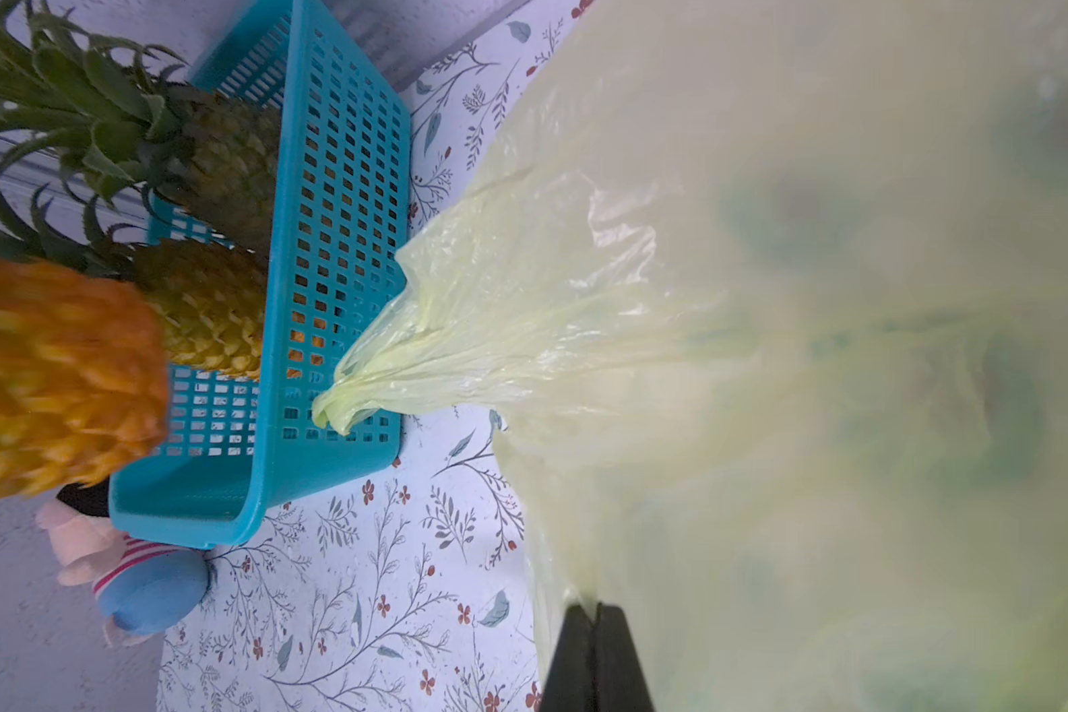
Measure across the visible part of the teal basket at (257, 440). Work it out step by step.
Actual size ~ 31.4 cm
Edge pixels: (240, 542), (340, 25)
Apparent size = sqrt((340 - 240)**2 + (542 - 25)**2) = 527 px
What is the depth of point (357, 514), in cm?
35.9
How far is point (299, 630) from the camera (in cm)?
38.3
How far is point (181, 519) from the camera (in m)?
0.274
